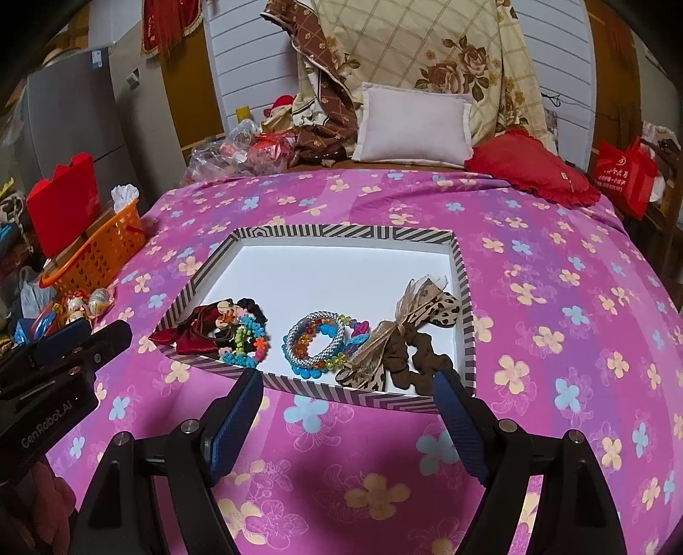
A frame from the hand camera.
Operator: Which sits closer to the camera, pixel 437,141 or pixel 546,373, in this frame?
Robot: Pixel 546,373.
Operator: What depth would a depth sensor at the camera report for pixel 135,396?
Robot: 22.6 centimeters.
Operator: Checking: how far is pixel 182,291 from my camera right now?
Robot: 28.8 centimeters.
